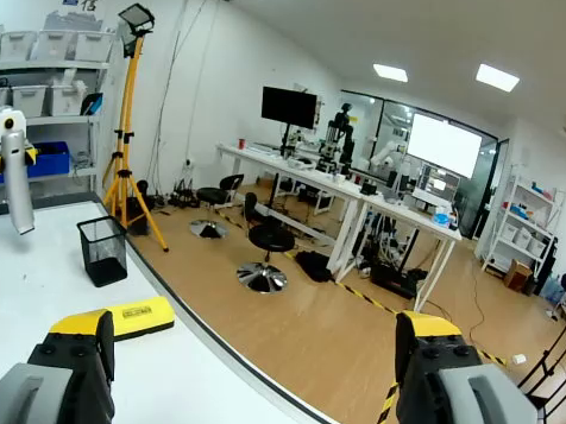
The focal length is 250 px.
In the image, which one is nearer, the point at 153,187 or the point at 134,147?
the point at 134,147

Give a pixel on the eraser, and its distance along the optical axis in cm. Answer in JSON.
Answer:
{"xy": [124, 322], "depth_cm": 27.1}

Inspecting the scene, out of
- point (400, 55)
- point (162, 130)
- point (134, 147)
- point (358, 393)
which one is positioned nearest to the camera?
point (358, 393)

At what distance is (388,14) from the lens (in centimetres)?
196.9

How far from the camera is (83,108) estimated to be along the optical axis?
134.0cm

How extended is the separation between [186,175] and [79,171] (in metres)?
1.543

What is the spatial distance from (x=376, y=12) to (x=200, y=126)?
8.404 feet

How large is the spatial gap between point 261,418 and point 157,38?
292.3 cm

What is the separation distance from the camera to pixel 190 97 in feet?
8.412

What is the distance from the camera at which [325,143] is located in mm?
3470

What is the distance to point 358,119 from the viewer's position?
521.1 centimetres

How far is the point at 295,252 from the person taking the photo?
232.9 centimetres

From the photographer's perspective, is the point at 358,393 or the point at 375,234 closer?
the point at 358,393

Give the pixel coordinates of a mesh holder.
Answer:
(102, 251)

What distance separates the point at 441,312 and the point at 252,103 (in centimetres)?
350.4

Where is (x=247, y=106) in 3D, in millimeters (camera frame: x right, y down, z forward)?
(-478, -1518, 3348)

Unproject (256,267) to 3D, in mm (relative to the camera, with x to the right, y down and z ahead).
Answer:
(-200, 427, 1875)

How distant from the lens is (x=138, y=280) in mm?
395

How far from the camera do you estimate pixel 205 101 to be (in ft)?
9.001
